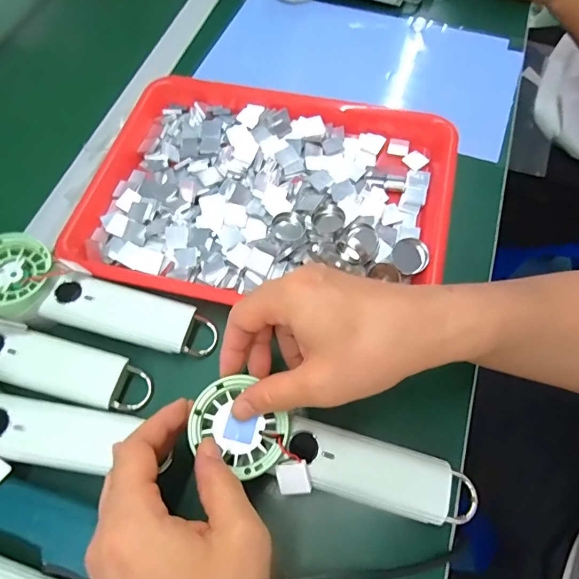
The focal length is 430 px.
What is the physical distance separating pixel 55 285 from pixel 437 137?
0.379m

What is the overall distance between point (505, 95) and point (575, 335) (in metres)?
0.434

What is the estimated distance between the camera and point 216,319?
1.192 feet

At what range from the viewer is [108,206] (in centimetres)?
41.7

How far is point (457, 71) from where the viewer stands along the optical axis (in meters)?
0.584

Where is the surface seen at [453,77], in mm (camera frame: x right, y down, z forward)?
(230, -297, 597)

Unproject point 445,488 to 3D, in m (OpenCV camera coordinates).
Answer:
(0.104, 0.132, 0.283)

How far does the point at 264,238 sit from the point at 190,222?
0.075 meters

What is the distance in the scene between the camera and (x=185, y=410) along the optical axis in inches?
10.57

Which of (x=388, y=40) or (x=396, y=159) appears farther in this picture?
(x=388, y=40)

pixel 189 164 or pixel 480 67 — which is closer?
pixel 189 164

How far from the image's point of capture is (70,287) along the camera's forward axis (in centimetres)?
34.2

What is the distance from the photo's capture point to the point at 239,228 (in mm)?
392

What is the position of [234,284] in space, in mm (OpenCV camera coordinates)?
(-48, -4, 374)

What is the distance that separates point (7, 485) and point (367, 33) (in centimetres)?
64.4

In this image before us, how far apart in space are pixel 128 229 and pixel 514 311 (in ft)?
1.050

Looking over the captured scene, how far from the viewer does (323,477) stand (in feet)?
0.905

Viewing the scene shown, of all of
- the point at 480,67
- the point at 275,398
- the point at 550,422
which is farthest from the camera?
the point at 480,67

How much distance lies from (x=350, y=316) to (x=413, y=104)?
1.798 ft

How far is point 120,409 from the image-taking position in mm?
326

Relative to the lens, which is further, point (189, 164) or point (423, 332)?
point (189, 164)

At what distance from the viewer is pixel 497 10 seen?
545 mm

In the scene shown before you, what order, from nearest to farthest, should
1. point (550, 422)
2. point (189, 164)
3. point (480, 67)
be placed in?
1. point (189, 164)
2. point (550, 422)
3. point (480, 67)
